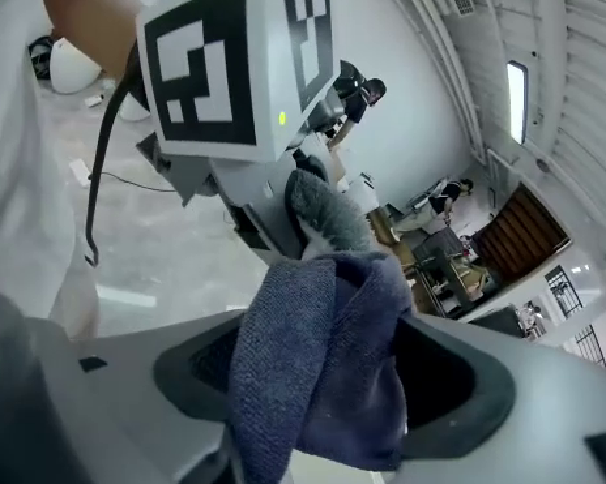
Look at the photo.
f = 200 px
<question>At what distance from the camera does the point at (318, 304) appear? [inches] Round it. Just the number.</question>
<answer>3</answer>
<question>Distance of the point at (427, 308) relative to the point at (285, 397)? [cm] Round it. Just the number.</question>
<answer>359</answer>
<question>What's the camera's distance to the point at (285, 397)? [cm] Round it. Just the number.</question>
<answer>7</answer>
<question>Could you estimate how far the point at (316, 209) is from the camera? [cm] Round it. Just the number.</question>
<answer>12</answer>
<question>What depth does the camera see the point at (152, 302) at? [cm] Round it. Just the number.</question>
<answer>93</answer>
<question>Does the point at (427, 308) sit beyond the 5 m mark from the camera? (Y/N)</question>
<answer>N.</answer>
